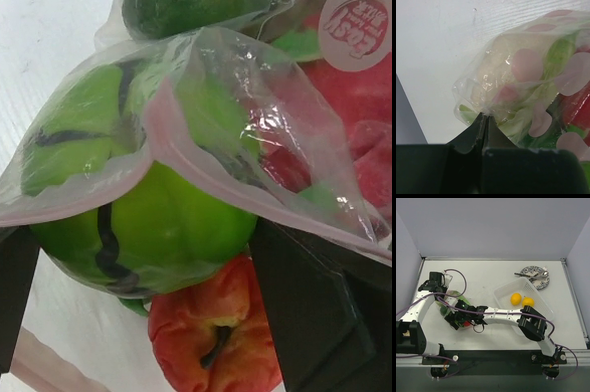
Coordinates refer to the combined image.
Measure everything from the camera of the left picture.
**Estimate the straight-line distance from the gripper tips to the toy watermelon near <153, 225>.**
0.043 metres

